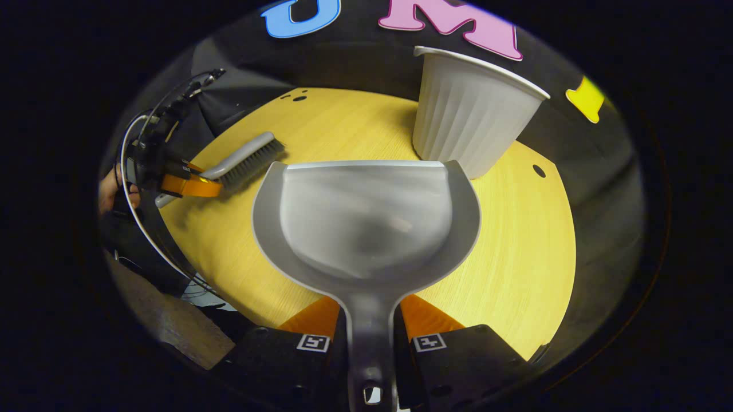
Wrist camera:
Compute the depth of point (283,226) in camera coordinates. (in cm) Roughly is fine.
16
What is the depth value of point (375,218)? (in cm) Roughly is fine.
17
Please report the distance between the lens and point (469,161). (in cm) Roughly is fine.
25
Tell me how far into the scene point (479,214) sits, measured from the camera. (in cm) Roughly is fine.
13
